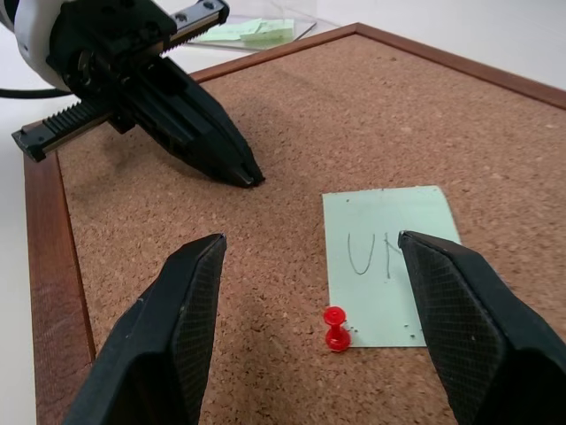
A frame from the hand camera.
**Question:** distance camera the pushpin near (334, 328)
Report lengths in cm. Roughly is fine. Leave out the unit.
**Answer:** 11

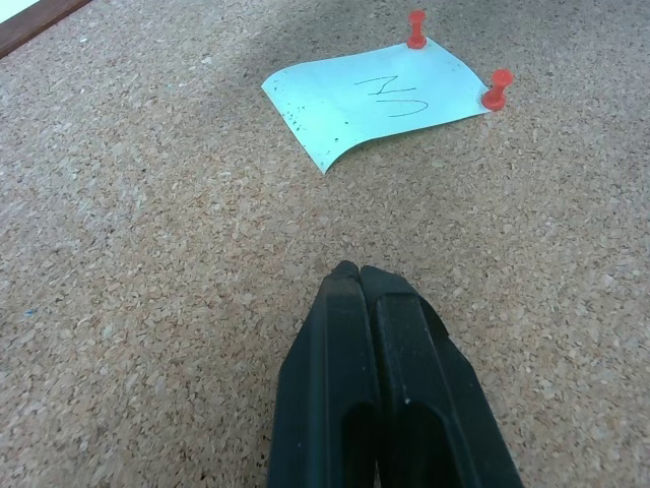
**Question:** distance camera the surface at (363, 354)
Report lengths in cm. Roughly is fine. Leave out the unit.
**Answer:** 6

